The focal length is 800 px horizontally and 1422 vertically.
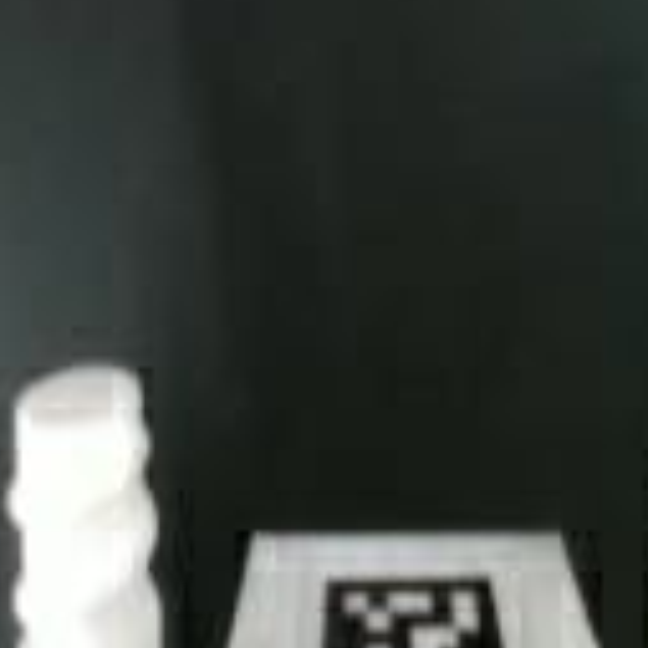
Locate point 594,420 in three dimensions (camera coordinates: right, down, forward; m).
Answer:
(0.050, 0.010, 0.147)

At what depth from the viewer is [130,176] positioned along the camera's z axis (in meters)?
0.12

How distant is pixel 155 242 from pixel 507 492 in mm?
68

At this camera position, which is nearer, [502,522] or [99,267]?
[99,267]

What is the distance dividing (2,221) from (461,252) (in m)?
0.07

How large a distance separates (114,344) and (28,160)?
0.02 meters

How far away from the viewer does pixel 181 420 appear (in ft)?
0.43

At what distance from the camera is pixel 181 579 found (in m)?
0.14

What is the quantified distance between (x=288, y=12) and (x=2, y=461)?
58mm

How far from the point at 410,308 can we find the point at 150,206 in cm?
4.3

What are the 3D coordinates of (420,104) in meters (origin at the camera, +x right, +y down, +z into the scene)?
(0.015, -0.019, 0.126)

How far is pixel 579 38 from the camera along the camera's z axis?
129 millimetres

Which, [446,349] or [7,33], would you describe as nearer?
[7,33]

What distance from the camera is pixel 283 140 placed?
0.404ft

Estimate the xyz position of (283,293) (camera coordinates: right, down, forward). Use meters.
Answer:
(-0.006, -0.003, 0.129)

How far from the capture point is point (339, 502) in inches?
5.49

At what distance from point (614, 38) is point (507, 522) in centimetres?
5.2

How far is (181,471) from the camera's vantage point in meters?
0.13

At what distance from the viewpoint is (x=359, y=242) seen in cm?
12.9

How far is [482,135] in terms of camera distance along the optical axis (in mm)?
129
